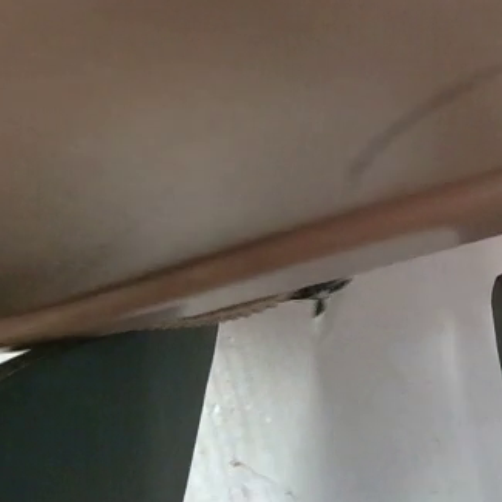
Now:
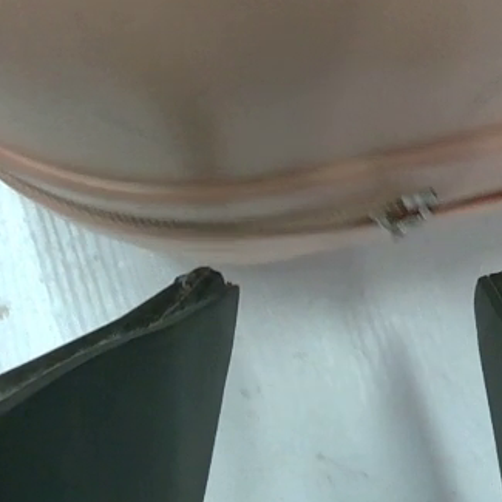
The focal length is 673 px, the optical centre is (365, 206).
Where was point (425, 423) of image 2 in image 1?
[371, 436]
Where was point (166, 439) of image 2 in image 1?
on the gripper
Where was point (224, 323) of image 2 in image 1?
on the gripper
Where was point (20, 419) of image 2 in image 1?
on the gripper
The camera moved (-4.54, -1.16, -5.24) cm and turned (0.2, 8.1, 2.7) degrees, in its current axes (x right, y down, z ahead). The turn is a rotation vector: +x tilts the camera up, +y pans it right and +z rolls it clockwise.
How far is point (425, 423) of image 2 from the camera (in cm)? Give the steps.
Same point in image 1: (371, 436)
Lens distortion: small
With the camera's turn undone = (371, 436) rotated by (-0.2, -8.1, -2.7) degrees = (286, 442)
Parallax in x = 286 − 425 = -139 px
Pixels from centre = 286 − 365 = -79 px
Depth = (focal length × move right − pixels from centre × move ahead) ÷ parallax = (673 × (-4.54) − (-79) × (-5.24)) ÷ (-139) = (-3055.42 − 413.96) ÷ (-139) = -3469.38 ÷ (-139) = 25.0 cm
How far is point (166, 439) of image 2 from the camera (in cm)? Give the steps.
Same point in image 1: it moves with the camera, so can't triangulate
Estimated depth ≈ 10.0 cm
